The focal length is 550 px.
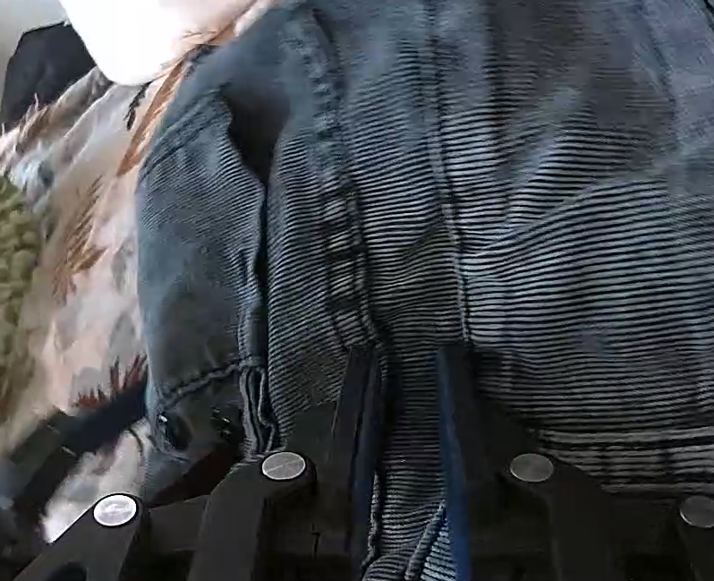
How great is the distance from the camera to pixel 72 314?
1.343ft

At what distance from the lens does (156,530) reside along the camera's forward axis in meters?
0.075

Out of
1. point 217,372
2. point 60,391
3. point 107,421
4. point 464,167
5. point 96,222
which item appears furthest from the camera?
point 96,222

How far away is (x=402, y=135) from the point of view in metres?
0.123

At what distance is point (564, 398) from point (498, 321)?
21 mm

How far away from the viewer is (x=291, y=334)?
0.459 ft

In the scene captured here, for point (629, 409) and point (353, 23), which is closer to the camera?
point (629, 409)

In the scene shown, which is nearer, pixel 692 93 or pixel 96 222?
pixel 692 93

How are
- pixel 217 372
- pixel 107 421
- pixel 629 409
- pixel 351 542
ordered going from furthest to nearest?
pixel 107 421 → pixel 217 372 → pixel 629 409 → pixel 351 542

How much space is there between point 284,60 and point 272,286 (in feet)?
0.216

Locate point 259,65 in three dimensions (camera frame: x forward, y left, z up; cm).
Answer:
(15.8, 3.1, 6.8)

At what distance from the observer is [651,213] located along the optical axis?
90 mm

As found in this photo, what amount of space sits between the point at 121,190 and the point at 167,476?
32.3 centimetres

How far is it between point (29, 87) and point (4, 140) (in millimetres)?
107

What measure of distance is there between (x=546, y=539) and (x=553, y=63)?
0.089 metres

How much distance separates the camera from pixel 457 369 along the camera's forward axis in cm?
11.0

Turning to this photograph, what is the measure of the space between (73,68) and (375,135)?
61.4 cm

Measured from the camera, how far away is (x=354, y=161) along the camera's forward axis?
0.133 m

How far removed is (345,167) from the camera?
0.135 metres

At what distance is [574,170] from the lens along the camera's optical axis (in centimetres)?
9.9

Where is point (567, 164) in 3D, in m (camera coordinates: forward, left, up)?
(0.100, -0.041, 0.024)

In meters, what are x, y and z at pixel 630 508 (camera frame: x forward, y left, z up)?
(0.071, -0.040, -0.034)

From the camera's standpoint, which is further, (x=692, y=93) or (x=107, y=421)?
(x=107, y=421)
